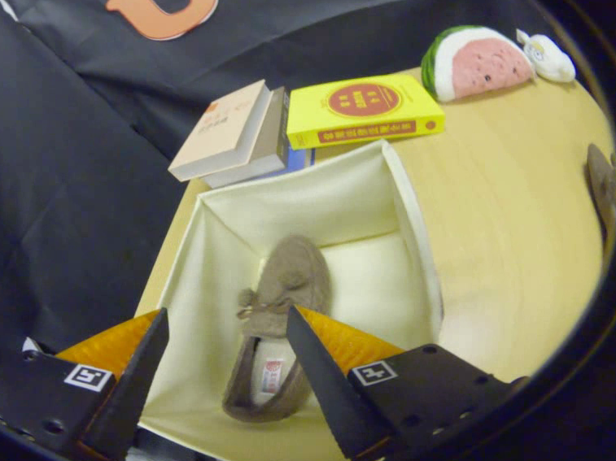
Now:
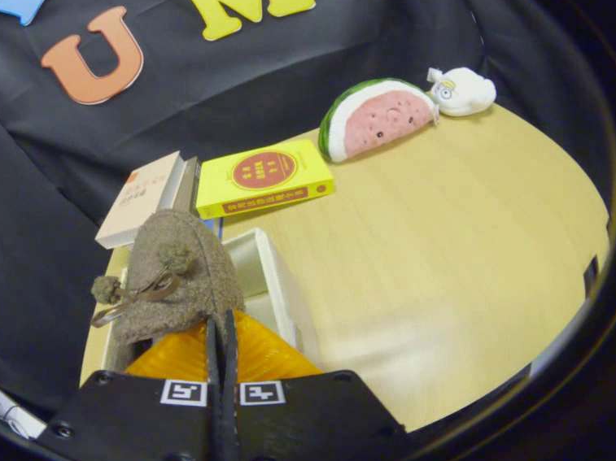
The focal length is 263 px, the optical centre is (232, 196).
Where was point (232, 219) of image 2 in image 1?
[328, 151]
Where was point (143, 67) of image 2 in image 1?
[219, 2]
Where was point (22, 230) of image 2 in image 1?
[89, 169]
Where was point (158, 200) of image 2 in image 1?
[242, 126]
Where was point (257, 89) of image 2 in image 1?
[346, 24]
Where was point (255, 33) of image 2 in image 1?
out of view
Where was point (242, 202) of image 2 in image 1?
[340, 131]
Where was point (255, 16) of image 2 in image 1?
out of view
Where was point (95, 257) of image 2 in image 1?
[169, 194]
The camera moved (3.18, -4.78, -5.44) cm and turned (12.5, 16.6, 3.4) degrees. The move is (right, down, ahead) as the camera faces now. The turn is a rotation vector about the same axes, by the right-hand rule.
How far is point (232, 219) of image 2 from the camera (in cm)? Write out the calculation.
Match in image 1: (328, 151)
Lens distortion: too large to triangulate
Estimated depth ≈ 56.5 cm
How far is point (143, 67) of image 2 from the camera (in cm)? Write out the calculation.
Match in image 1: (219, 2)
Lens distortion: too large to triangulate
Estimated depth ≈ 64.1 cm
